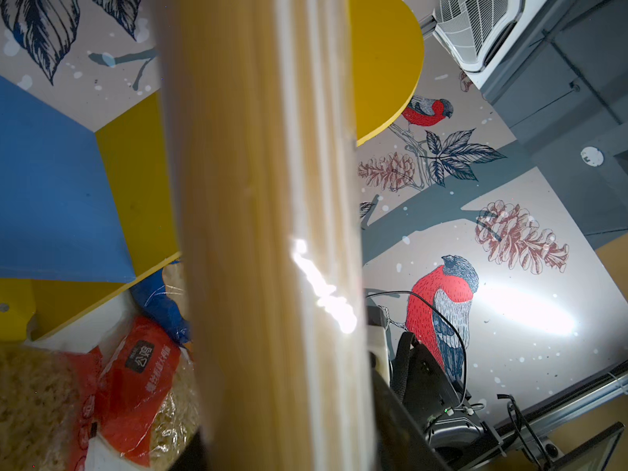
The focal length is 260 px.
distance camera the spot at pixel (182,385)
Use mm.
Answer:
399mm
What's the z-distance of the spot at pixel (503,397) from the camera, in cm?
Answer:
60.8cm
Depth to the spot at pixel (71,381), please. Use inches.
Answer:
10.6in
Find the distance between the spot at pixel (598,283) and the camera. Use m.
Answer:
0.707m
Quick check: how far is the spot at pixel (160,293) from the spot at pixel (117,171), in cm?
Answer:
21.5cm
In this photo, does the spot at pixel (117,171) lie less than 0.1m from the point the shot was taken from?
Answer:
No
